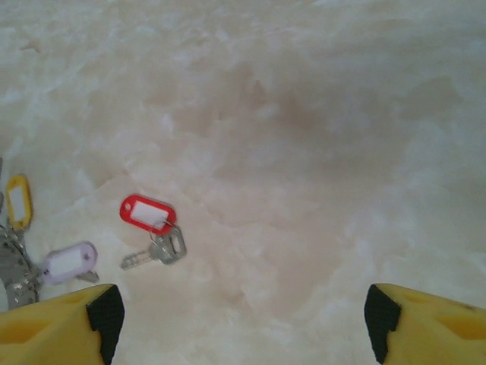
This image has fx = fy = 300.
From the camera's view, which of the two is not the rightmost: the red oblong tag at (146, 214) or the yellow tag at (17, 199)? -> The yellow tag.
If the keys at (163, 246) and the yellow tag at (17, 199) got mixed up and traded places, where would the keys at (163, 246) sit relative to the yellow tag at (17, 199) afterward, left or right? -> Left.
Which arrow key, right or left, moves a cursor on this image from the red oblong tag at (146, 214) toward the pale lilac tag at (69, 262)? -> Left.
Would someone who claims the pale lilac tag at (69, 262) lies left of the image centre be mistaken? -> No.
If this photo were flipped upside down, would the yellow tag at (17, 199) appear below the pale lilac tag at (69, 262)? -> Yes.
